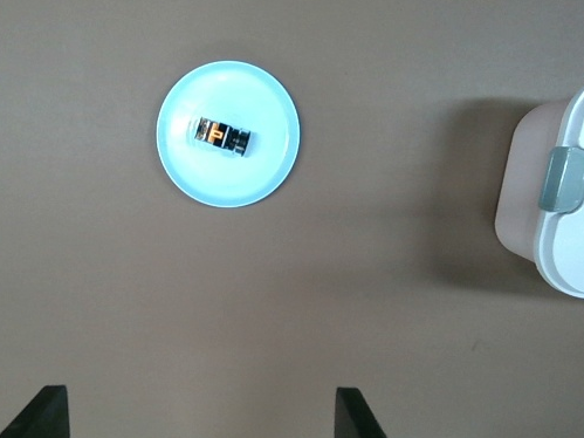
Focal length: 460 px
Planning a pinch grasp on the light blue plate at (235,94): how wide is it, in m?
About 0.18 m
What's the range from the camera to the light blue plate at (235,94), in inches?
About 23 in
